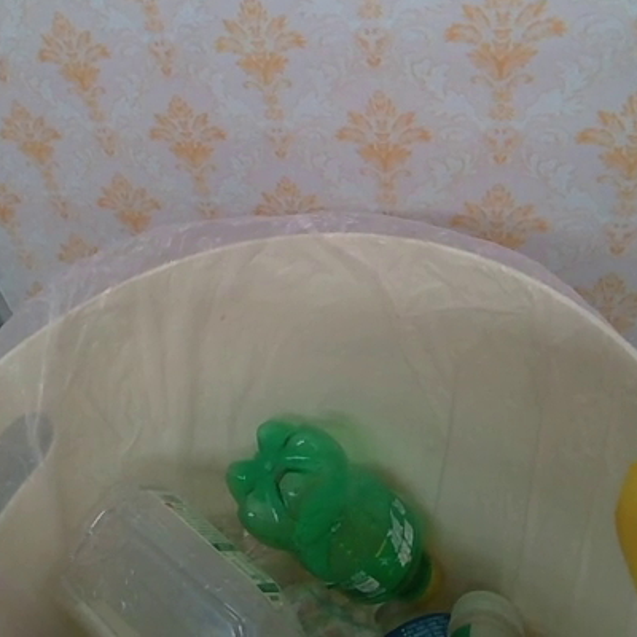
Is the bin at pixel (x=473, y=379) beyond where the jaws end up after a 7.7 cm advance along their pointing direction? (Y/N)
Y
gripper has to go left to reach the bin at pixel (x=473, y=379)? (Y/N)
N
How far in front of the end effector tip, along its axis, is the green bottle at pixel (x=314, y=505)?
145 mm
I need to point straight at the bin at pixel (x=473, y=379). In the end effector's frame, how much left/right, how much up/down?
right 78 mm, then down 105 mm
